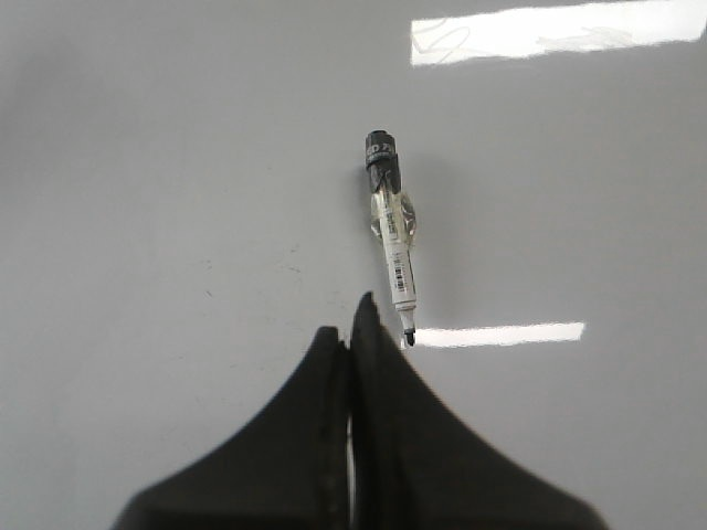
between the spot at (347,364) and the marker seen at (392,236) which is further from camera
The more distant is the marker seen at (392,236).
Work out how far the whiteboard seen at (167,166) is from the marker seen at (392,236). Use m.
Around 0.165 m, point to point.
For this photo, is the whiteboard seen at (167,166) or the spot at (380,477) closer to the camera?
It looks like the spot at (380,477) is nearer.
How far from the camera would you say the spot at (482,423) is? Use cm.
Its depth is about 32.7 cm.
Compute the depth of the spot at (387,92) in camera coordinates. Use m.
0.380 m from the camera.
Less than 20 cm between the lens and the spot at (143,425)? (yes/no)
No.
